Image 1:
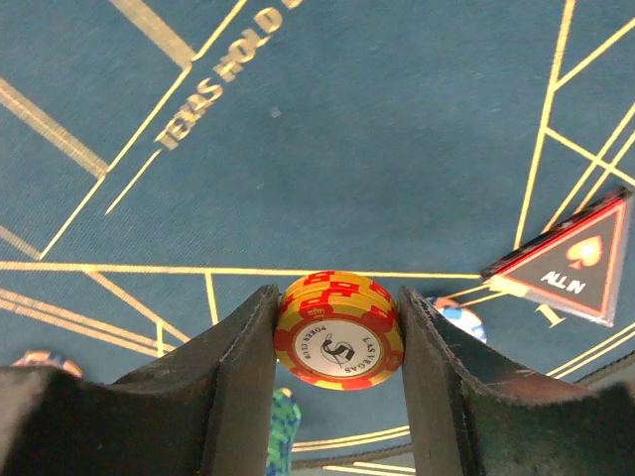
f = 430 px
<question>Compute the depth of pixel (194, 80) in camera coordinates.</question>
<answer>17.0 cm</answer>
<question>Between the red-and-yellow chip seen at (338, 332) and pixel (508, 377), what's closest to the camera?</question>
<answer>pixel (508, 377)</answer>
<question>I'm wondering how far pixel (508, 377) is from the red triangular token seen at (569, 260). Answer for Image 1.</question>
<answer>13.7 cm</answer>
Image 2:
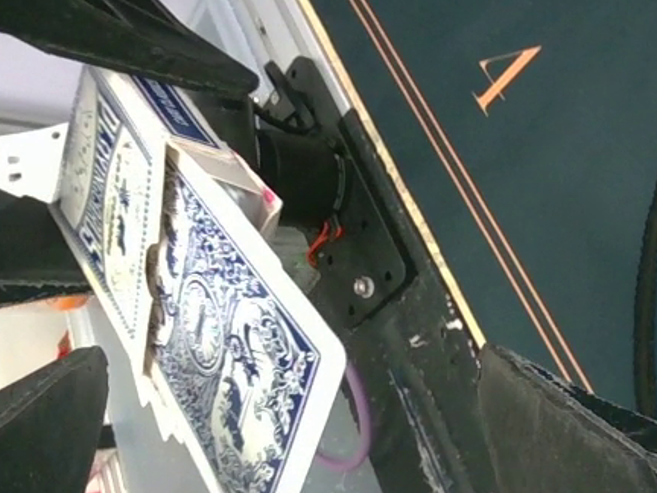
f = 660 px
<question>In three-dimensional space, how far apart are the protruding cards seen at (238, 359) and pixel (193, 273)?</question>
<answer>2.2 cm</answer>
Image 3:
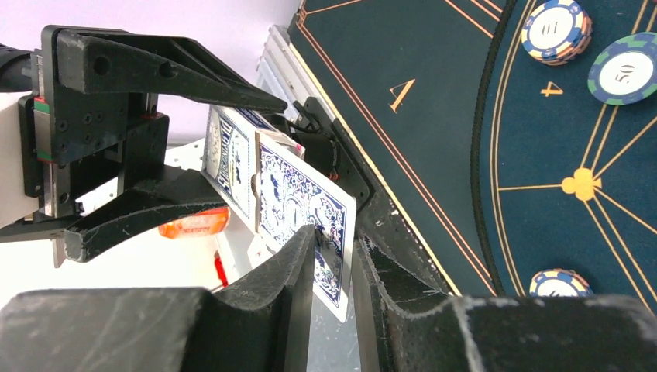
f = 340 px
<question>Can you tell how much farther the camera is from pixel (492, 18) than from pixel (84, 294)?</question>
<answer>26.2 cm</answer>
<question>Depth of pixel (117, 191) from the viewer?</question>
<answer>20.5 cm</answer>
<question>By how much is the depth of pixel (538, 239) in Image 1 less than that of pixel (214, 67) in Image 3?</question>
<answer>3.8 cm</answer>
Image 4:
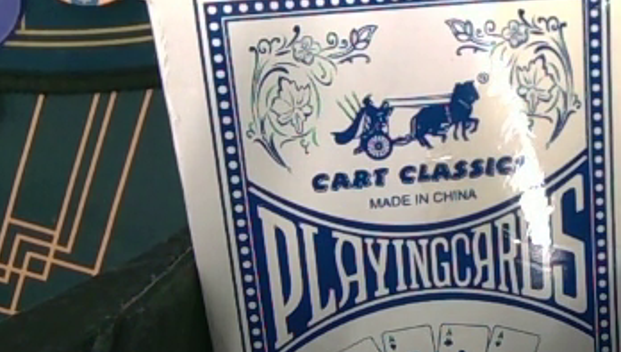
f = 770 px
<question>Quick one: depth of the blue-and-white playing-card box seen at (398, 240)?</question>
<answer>10.7 cm</answer>
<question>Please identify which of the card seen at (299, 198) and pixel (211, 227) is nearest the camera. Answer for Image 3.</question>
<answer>the card seen at (299, 198)</answer>
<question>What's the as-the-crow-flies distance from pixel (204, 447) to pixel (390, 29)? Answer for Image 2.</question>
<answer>35.3 cm</answer>
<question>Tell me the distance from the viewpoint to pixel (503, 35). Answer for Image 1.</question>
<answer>15.2 cm</answer>
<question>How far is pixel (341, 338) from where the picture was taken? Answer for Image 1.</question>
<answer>12.9 cm</answer>
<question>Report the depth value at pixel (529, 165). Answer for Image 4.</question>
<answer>10.1 cm</answer>
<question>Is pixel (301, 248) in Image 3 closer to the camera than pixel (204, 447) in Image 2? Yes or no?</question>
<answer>yes</answer>
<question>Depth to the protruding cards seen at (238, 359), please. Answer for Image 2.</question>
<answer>12.8 cm</answer>
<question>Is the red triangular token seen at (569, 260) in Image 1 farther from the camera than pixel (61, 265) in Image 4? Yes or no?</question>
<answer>no</answer>
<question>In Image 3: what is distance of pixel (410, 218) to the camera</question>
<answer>38.8 cm</answer>
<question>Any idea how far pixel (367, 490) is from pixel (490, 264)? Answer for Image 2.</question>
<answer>17.2 cm</answer>
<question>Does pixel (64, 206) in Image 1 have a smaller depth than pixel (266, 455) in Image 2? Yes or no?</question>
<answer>no</answer>
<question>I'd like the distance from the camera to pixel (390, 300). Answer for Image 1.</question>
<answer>13.3 cm</answer>
